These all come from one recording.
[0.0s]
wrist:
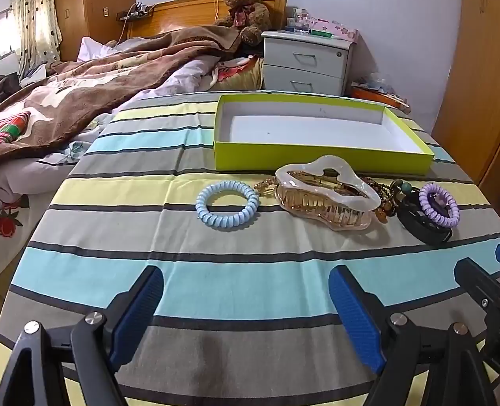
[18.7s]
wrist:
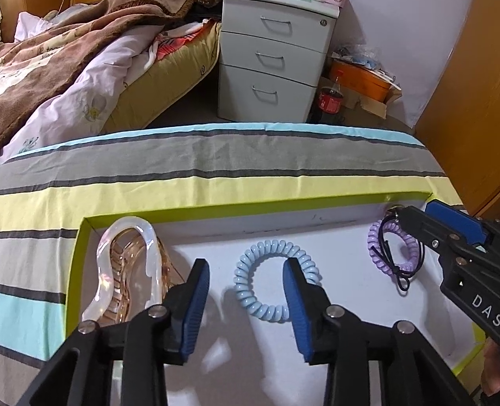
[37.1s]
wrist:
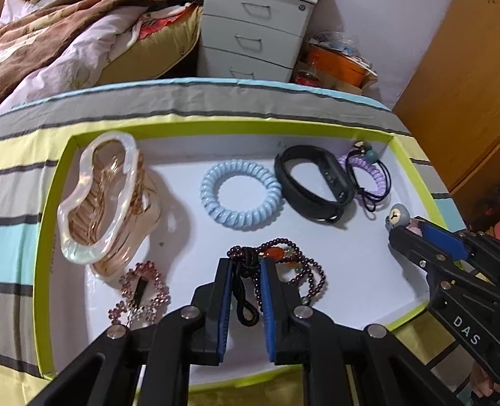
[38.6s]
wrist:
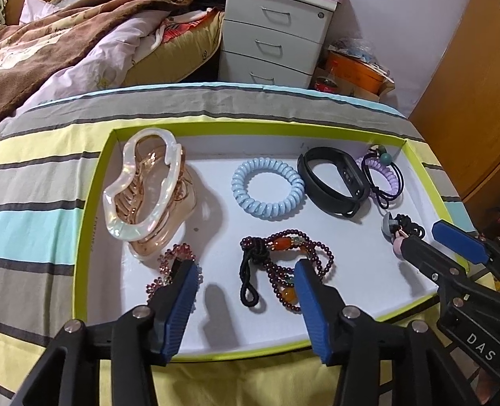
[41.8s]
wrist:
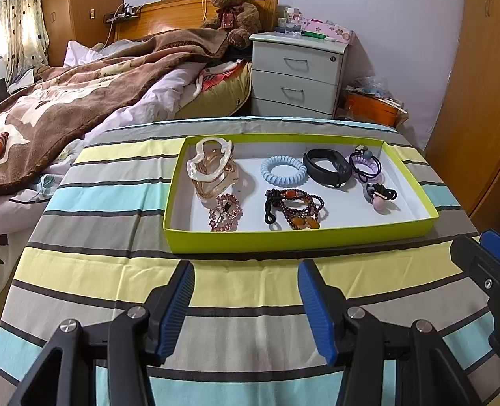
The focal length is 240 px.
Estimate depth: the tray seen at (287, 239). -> 7.7 inches
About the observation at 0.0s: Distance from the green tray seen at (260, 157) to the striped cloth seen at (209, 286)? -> 5.4 inches
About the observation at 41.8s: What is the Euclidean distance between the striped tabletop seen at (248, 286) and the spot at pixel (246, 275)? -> 0.4 inches
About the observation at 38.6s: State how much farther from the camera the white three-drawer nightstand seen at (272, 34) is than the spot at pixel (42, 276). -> 24.2 inches
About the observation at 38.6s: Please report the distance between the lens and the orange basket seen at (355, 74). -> 36.5 inches
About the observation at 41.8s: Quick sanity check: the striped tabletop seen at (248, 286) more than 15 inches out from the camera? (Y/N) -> N
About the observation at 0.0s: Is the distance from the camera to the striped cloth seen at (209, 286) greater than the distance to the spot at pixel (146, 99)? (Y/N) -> N
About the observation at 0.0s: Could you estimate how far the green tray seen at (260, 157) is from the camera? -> 9.4 inches
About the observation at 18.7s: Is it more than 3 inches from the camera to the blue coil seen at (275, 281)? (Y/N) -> Y
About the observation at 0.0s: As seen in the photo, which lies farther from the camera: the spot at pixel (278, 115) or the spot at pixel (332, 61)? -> the spot at pixel (332, 61)
